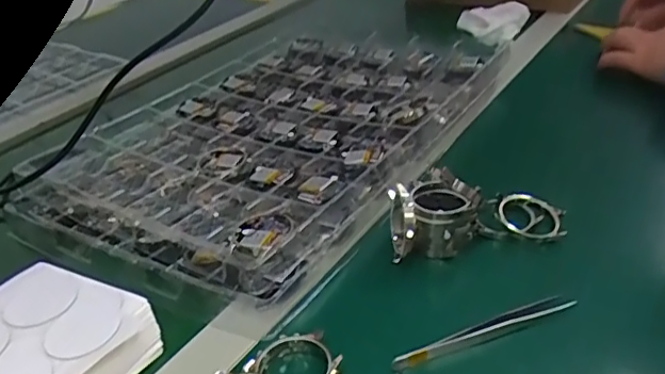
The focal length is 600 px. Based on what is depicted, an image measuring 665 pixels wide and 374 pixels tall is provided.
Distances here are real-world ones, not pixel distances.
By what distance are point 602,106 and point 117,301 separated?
51.4 cm

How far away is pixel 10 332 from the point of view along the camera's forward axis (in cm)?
36.9

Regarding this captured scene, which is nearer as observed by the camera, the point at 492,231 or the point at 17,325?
the point at 17,325

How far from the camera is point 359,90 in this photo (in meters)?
0.64

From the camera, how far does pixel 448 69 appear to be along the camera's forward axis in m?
0.65

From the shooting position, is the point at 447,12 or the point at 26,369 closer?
the point at 26,369

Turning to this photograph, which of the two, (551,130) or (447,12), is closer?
(551,130)

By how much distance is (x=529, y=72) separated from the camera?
632 mm

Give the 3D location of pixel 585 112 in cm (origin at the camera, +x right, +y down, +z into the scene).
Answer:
(27.8, -8.2, 64.8)

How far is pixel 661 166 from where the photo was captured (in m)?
0.67

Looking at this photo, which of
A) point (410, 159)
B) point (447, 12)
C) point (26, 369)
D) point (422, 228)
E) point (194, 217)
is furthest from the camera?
point (447, 12)

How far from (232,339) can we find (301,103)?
1.035 ft

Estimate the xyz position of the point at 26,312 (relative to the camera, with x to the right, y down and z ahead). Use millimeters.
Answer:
(-191, 79, 381)

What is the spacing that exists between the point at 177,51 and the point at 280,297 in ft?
2.50

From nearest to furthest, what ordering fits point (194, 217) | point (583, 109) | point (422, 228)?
point (422, 228)
point (194, 217)
point (583, 109)

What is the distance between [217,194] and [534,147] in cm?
42.1

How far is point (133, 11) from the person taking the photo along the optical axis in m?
1.21

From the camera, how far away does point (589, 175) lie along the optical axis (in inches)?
29.52

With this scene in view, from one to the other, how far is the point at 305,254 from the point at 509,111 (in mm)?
372

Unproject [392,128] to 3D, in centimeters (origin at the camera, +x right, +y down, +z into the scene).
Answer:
(5.5, -5.4, 54.8)

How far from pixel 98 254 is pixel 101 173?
0.423 ft

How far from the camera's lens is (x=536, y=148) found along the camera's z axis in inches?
29.36

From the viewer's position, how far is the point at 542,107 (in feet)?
2.20
